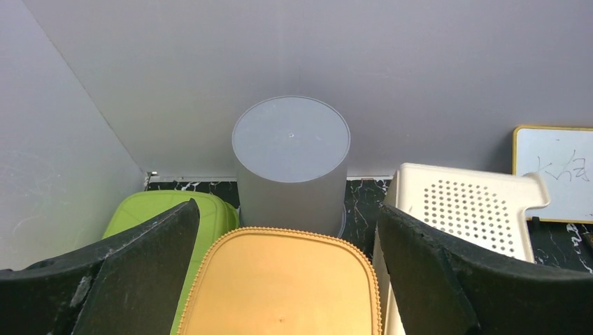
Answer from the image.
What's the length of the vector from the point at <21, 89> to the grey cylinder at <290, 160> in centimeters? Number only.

41.6

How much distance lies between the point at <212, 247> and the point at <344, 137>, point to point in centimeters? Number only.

26.7

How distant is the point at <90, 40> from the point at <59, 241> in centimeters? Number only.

34.8

